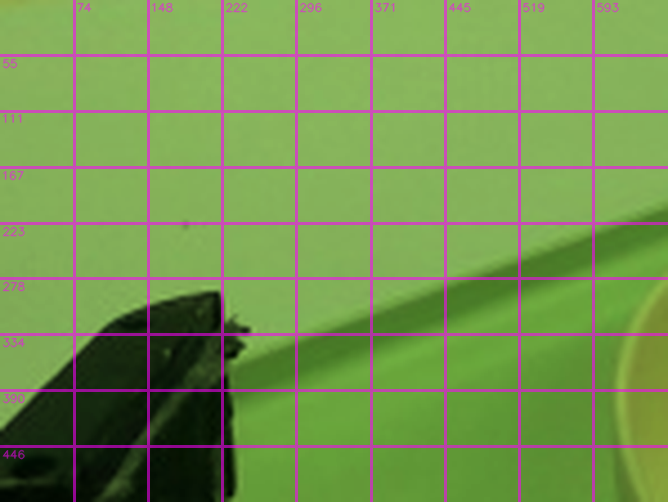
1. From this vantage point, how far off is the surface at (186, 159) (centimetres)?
about 33.1 cm
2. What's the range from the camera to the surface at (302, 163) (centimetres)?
about 32.7 cm
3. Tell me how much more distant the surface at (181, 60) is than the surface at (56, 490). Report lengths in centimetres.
about 31.0 cm
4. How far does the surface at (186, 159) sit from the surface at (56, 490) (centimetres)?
about 26.9 cm
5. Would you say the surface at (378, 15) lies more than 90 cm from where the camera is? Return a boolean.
false
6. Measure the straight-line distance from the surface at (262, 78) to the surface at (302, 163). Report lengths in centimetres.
about 5.5 cm
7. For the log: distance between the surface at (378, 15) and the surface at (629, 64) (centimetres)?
about 10.4 cm
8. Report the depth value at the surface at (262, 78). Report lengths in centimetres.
about 36.7 cm
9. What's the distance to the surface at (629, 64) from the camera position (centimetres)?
about 37.4 cm
